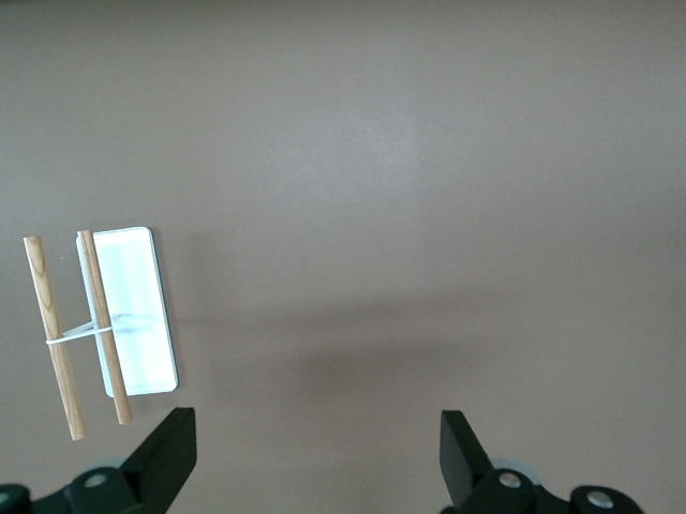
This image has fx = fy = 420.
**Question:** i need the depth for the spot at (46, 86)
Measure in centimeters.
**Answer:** About 56.3 cm

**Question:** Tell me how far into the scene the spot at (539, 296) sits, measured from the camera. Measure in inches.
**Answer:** About 22.4 in

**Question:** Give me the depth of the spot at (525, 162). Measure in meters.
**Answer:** About 0.549 m

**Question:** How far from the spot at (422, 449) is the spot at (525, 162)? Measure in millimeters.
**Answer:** About 428 mm

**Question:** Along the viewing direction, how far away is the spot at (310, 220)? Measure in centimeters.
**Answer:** About 56.9 cm

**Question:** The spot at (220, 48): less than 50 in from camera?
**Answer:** Yes

